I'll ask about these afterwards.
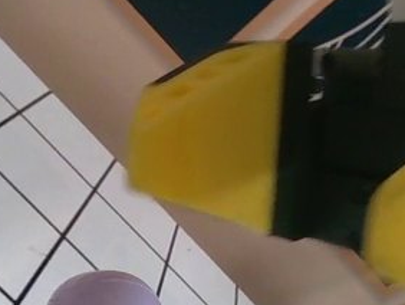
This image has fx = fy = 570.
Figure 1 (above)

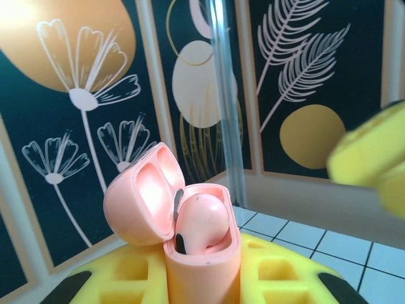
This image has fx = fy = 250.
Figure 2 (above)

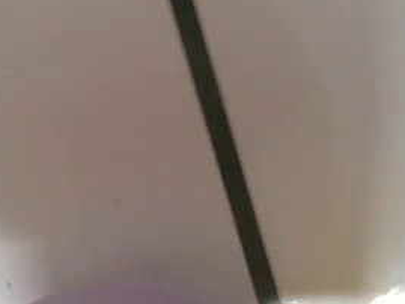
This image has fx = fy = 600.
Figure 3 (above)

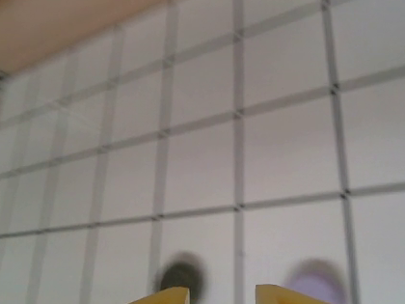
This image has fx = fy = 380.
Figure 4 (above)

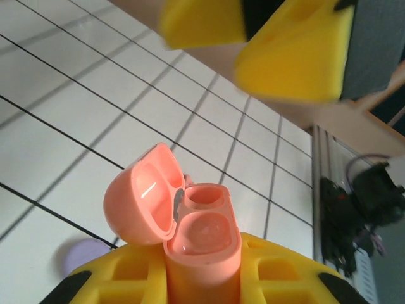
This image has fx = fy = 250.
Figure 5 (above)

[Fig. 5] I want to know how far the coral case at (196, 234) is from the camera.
Its depth is about 0.07 metres.
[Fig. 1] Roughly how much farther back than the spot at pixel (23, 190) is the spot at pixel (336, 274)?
0.29 metres more distance.
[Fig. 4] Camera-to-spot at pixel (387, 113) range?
0.31 metres or so.
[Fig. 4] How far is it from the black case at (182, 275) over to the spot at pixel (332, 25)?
Looks like 0.28 metres.
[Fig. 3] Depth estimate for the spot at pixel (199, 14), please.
It's about 0.09 metres away.
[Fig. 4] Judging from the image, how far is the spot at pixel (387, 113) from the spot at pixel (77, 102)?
Around 0.43 metres.
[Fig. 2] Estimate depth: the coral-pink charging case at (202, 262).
The coral-pink charging case at (202, 262) sits about 0.06 metres away.
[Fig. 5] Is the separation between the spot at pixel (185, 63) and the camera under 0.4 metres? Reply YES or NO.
NO
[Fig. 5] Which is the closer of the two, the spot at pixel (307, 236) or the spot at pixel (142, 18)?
The spot at pixel (307, 236) is closest.
